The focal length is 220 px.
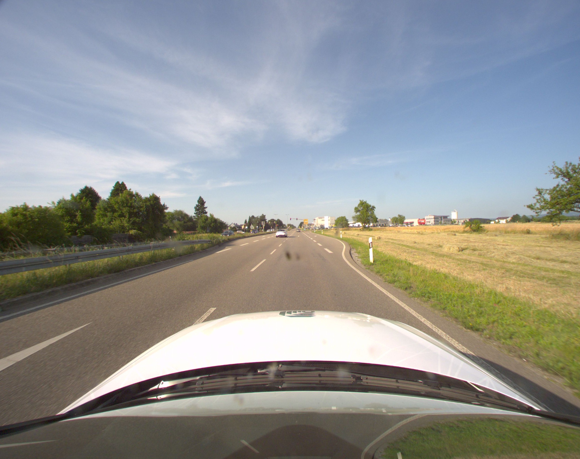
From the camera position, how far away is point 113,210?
123 feet

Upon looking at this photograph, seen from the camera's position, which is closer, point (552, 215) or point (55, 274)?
point (55, 274)

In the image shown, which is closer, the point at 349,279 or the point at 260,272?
the point at 349,279

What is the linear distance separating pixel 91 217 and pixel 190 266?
31.2 meters

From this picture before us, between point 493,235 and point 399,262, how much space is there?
958 inches

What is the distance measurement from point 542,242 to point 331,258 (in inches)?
712

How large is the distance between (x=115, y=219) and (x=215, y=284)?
1596 inches

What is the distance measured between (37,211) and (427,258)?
34385 millimetres

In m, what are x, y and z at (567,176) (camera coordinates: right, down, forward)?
(19.54, -3.65, 15.51)

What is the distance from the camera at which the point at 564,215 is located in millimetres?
15728

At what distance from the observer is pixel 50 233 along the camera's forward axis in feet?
73.9

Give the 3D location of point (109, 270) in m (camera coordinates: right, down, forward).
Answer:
(-5.80, 1.31, 6.84)

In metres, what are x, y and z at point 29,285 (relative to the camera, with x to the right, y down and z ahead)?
(-5.94, 1.27, 4.87)

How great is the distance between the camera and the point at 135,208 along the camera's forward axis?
37942 mm

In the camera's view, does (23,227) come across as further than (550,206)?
Yes

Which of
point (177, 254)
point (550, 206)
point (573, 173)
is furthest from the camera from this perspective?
point (550, 206)

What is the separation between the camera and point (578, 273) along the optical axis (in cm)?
738

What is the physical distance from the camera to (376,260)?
981 centimetres

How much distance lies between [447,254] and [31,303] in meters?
16.7

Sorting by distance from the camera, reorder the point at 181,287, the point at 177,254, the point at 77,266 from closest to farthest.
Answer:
1. the point at 181,287
2. the point at 77,266
3. the point at 177,254

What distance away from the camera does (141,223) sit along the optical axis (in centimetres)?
3896

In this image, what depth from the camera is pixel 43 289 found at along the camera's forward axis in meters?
4.97

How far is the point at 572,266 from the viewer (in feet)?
26.5
